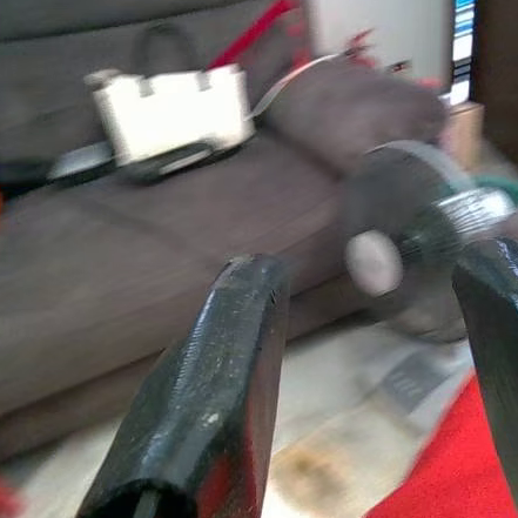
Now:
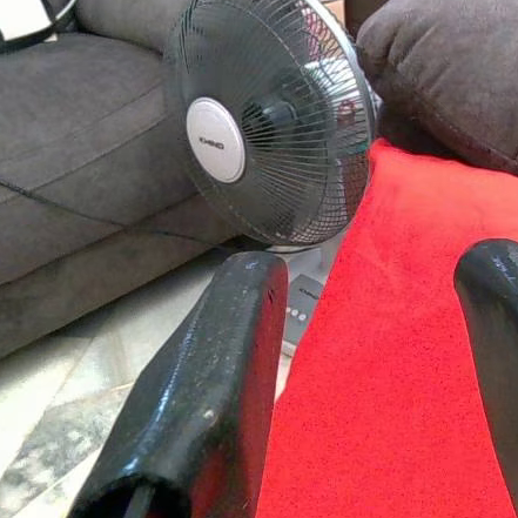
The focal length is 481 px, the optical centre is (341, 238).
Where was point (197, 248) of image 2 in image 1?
[335, 315]
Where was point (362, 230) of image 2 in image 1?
hidden
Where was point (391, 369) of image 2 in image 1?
[494, 478]
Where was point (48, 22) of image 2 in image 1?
[248, 130]
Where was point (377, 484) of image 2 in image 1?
out of view
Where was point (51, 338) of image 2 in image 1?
hidden
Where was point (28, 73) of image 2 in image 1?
[239, 181]
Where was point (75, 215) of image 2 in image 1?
hidden
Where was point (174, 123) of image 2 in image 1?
[342, 237]
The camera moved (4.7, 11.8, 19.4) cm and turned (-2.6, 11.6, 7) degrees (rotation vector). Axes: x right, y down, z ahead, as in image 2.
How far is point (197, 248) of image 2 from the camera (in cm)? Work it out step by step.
In image 1: (335, 315)
Lens distortion: small
Without the rotation = (335, 315) rotated by (2.6, -11.6, -7) degrees = (245, 300)
Parallax in y = 300 - 248 = 52 px
Pixels from centre = 300 - 238 = 62 px
Depth = (focal length * move down - pixels from centre * move ahead) / parallax = (481 * 11.8 - 62 * 19.4) / 52 = (5675.8 - 1202.8) / 52 = 4473 / 52 = 86.0 cm
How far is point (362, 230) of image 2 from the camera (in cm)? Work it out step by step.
In image 1: hidden, so can't triangulate
Estimated depth ~ 36.2 cm
